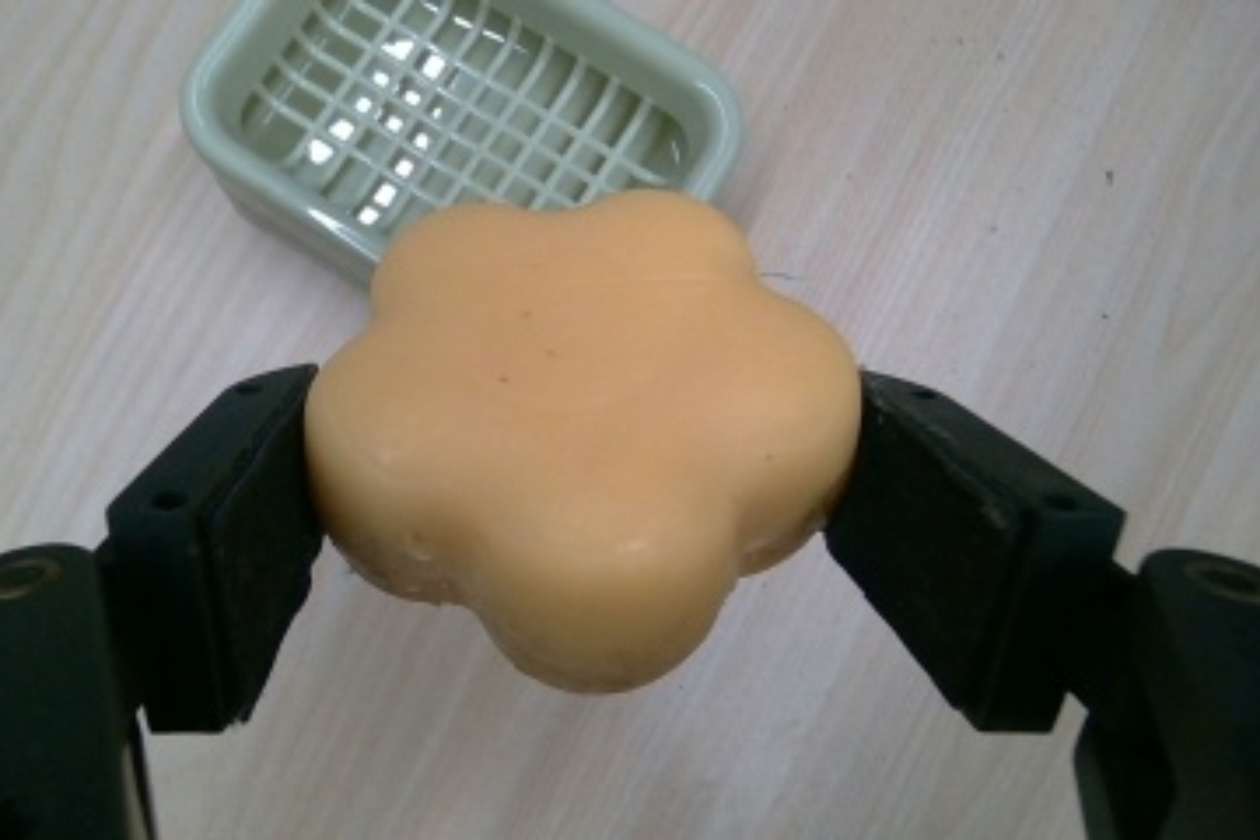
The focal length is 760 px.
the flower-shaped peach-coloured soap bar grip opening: 5.8 cm
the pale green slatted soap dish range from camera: 19.8 cm
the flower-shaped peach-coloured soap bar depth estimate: 7.9 cm
